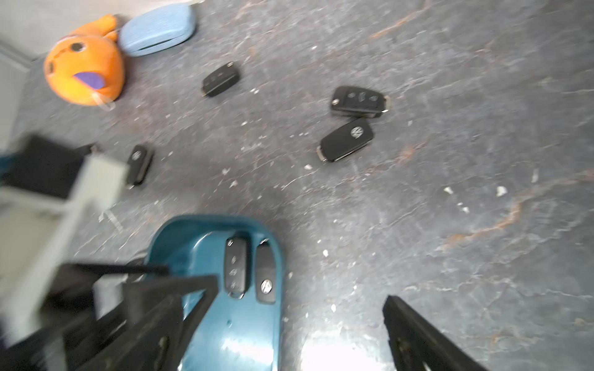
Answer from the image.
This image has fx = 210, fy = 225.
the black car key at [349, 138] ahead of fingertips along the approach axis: 19.5 cm
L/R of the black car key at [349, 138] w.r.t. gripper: right
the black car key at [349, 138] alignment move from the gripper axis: right: 7.7 cm and up: 2.1 cm
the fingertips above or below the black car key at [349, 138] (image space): below
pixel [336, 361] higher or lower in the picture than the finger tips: lower
